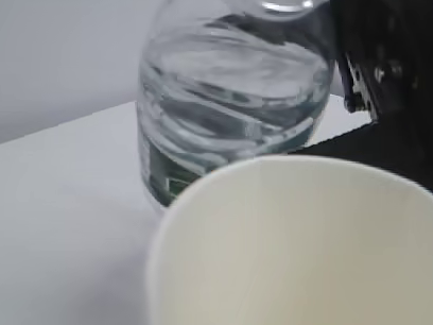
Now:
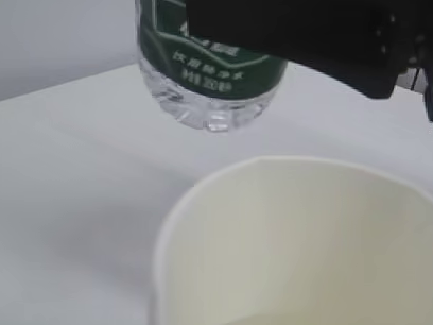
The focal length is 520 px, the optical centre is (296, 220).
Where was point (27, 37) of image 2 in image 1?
[29, 81]
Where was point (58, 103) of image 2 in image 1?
[61, 141]
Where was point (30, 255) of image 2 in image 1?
[40, 286]
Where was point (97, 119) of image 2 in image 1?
[98, 155]
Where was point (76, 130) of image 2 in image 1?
[79, 166]
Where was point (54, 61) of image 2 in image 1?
[55, 101]
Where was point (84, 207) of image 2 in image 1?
[89, 239]
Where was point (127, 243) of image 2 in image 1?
[132, 271]
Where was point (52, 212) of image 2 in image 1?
[59, 245]
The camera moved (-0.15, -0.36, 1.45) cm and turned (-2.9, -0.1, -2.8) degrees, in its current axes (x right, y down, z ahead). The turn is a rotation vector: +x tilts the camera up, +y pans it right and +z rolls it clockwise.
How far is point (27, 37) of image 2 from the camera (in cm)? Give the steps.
Same point in image 1: (29, 81)
Lens distortion: small
With the camera's turn undone = (29, 81) rotated by (2.9, 0.1, 2.8) degrees = (34, 39)
Parallax in x = 34 - 27 = 7 px, too small to triangulate
Estimated depth ~ 42.3 cm
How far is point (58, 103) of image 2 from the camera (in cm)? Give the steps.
Same point in image 1: (61, 141)
Lens distortion: small
With the camera's turn undone = (61, 141) rotated by (2.9, 0.1, 2.8) degrees = (65, 102)
Parallax in x = 65 - 58 = 7 px, too small to triangulate
Estimated depth ~ 42.9 cm
